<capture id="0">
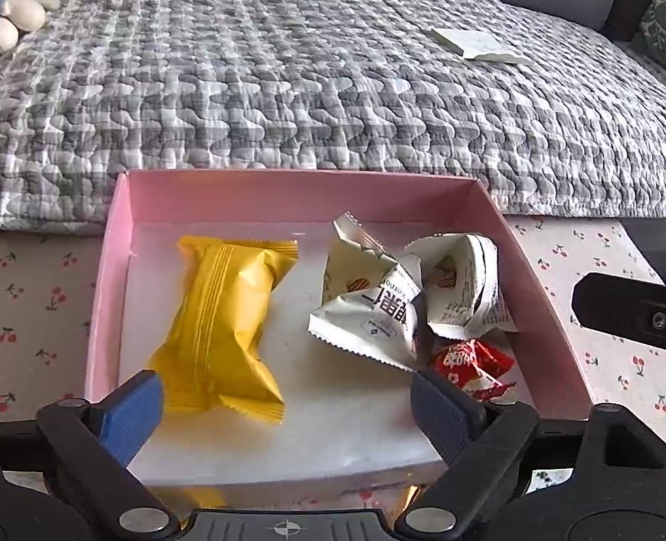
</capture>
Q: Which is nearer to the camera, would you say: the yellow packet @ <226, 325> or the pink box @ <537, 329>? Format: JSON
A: {"answer": "yellow packet"}
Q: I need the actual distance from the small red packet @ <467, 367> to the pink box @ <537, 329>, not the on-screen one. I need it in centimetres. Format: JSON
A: {"answer_cm": 7.2}
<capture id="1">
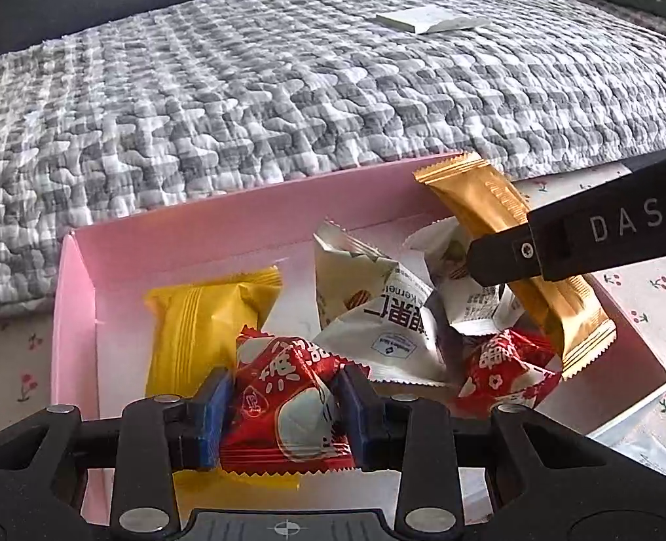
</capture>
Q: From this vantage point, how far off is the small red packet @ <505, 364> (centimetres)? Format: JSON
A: {"answer_cm": 19.1}
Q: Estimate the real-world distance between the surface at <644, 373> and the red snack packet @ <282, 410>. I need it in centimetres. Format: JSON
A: {"answer_cm": 17.1}
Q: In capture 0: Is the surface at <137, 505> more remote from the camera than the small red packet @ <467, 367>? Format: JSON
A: {"answer": false}
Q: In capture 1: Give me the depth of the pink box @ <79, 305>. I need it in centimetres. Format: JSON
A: {"answer_cm": 23.0}
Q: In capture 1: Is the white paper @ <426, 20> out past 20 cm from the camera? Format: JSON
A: {"answer": true}
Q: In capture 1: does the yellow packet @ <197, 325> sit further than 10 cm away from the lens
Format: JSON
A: {"answer": true}
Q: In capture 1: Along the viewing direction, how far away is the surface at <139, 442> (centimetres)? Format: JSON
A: {"answer_cm": 7.9}
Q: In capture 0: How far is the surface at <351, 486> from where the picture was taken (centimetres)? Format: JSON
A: {"answer_cm": 19.8}
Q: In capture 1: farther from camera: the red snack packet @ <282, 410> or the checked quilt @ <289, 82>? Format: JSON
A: {"answer": "checked quilt"}
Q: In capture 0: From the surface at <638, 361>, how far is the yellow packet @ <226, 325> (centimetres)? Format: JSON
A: {"answer_cm": 30.1}
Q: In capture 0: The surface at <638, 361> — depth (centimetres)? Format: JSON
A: {"answer_cm": 31.4}
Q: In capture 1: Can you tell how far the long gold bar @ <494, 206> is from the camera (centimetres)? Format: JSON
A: {"answer_cm": 18.8}
